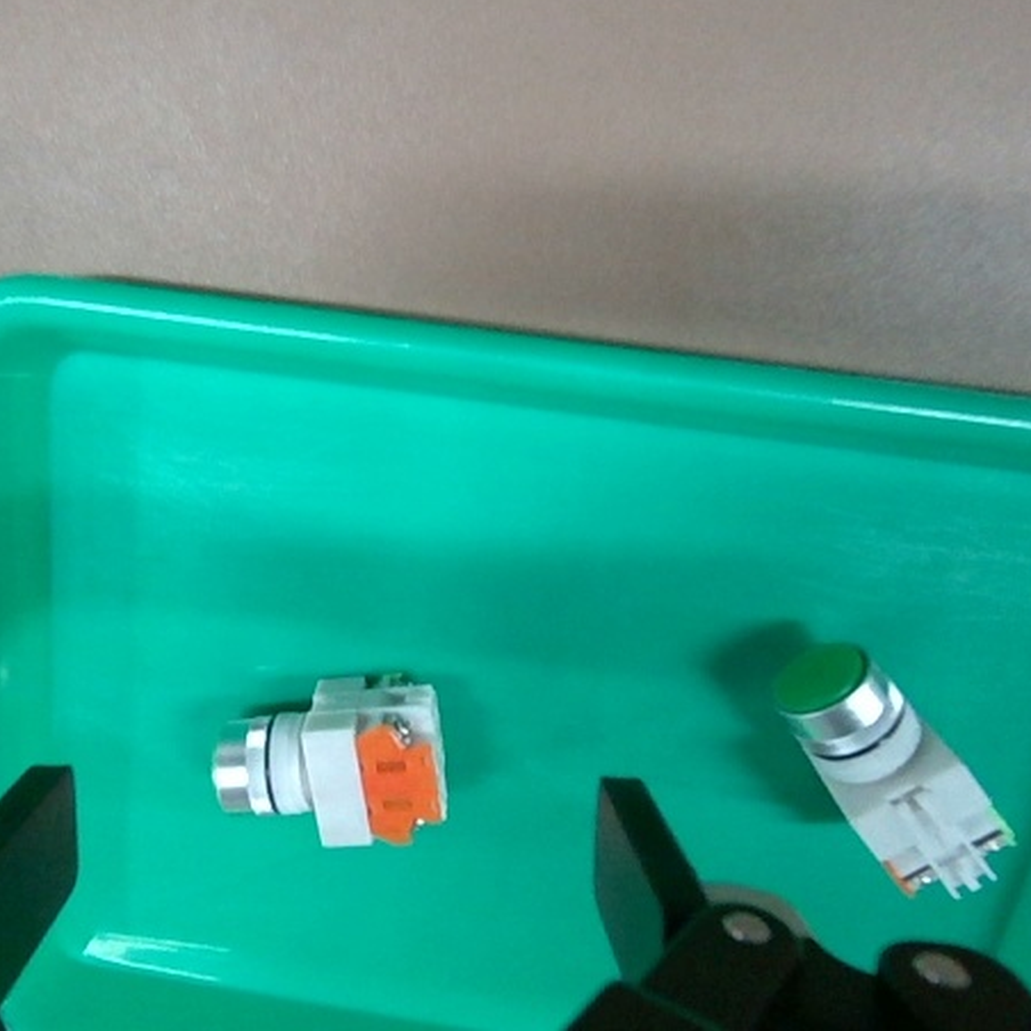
how wide is the green cap at pixel (x=824, y=676), more than 35mm? Return a boolean. False
How far back from the lens is the green cap at pixel (x=824, y=676)? Give it in millimetres. Estimated at 222mm.
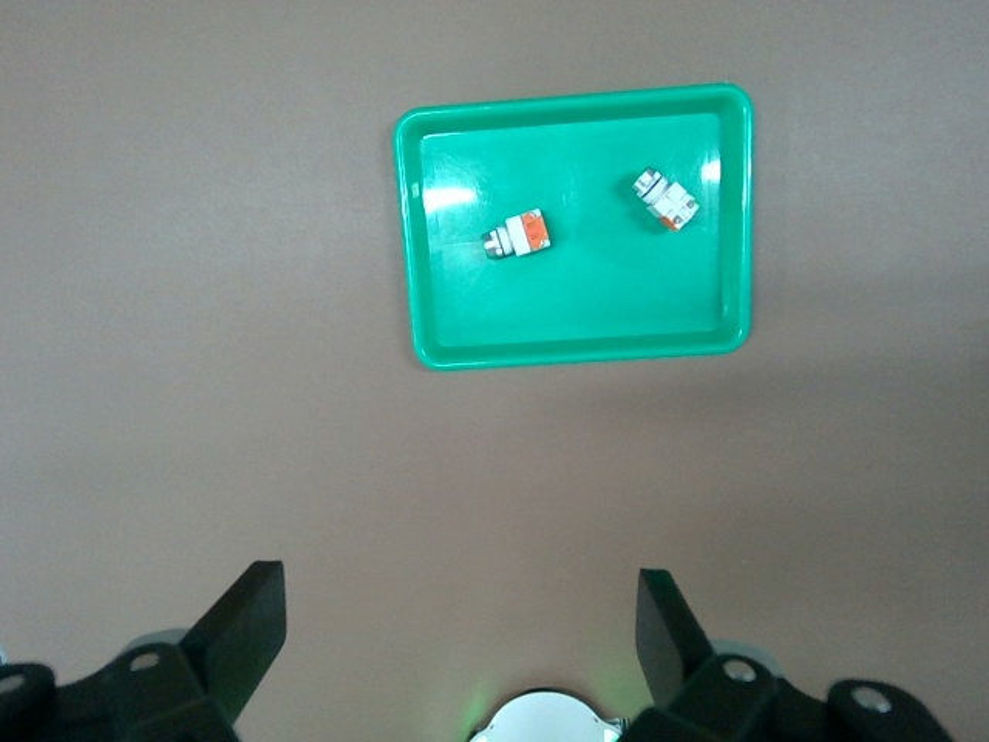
how wide is the green tray at pixel (x=623, y=286), more than 230mm? Return a boolean. True
How far back from the lens is the green tray at pixel (x=623, y=286)? Give it in millimetres. Estimated at 609mm.
